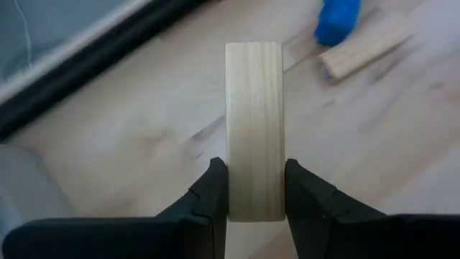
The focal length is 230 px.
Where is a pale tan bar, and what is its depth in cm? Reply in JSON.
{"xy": [253, 123], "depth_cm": 9.7}
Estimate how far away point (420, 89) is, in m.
0.193
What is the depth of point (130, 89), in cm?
20.3
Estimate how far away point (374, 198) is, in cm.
18.2
